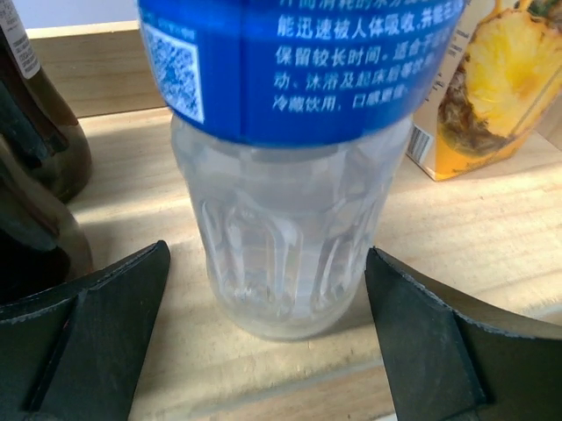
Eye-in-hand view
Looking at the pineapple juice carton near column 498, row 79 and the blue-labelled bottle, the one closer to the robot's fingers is the blue-labelled bottle.
